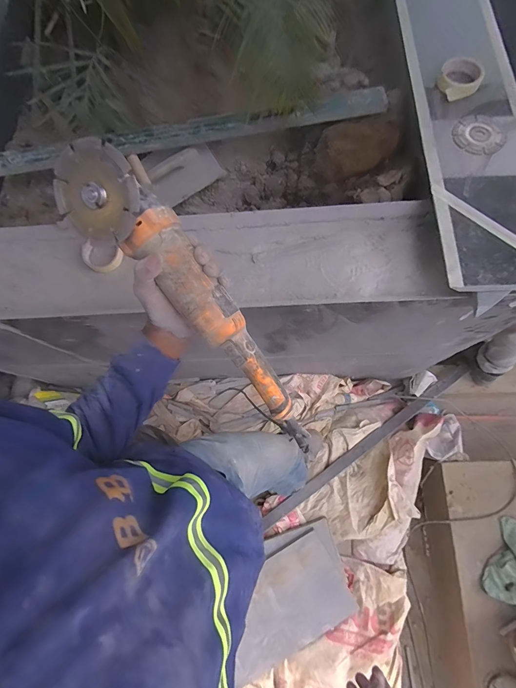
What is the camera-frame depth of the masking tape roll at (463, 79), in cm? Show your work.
Edges: (437, 79), (483, 79)
Physical size across the line of sight ≈ 10.5 cm
Size in the image = 483 - 437 = 46 px
Focal length ≈ 330 px
Depth = focal length × physical size / size in the image = 330 × 10.5 / 46 = 75.3 cm
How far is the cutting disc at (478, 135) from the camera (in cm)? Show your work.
Edges: (451, 136), (506, 136)
Physical size across the line of sight ≈ 11.7 cm
Size in the image = 506 - 451 = 55 px
Depth = focal length × physical size / size in the image = 330 × 11.7 / 55 = 70.2 cm
